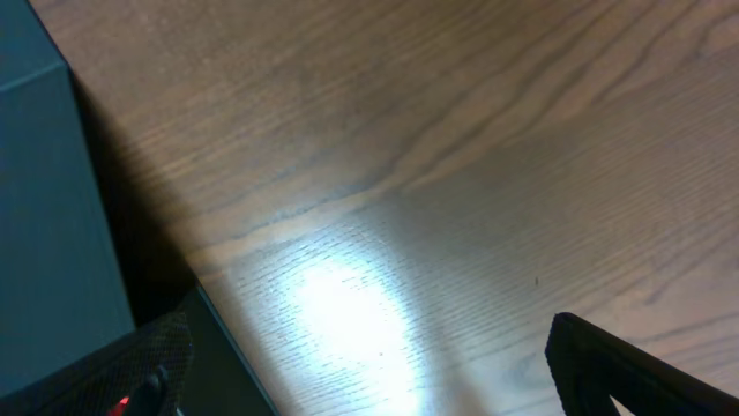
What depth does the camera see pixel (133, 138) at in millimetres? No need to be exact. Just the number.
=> 248
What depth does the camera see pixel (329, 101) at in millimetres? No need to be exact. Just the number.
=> 248
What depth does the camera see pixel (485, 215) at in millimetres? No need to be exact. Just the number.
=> 280
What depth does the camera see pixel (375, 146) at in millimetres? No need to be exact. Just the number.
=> 259
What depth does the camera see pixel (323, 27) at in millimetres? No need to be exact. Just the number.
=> 234
